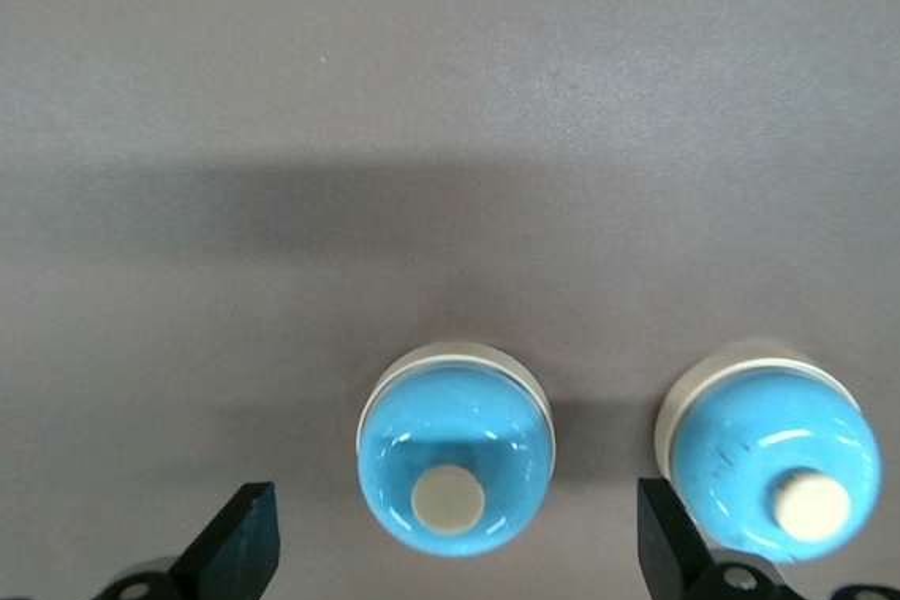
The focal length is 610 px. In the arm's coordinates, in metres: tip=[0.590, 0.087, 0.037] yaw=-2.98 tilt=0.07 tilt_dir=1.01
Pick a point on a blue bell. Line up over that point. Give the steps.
Blue bell: at (454, 453)
Spot straight below the gripper: (457, 488)
Offset right in the picture ≈ -0.001 m
Offset up in the picture ≈ 0.007 m
Picture right, in the arm's axes = (cos(yaw), sin(yaw)) = (cos(-2.98), sin(-2.98)) = (-0.987, -0.161)
Picture up, in the arm's axes = (-sin(yaw), cos(yaw)) = (0.161, -0.987)
Move = offset right × picture right + offset up × picture up = -0.001 × (-0.987, -0.161) + 0.007 × (0.161, -0.987) = (0.002, -0.007) m
Goal = tip + move = (0.590, 0.087) + (0.002, -0.007) = (0.592, 0.080) m
Distance to move = √(0.002² + (-0.007)²) = 0.007 m
Lined up before the move (within 0.02 m)? 0.007 < 0.02, so yes
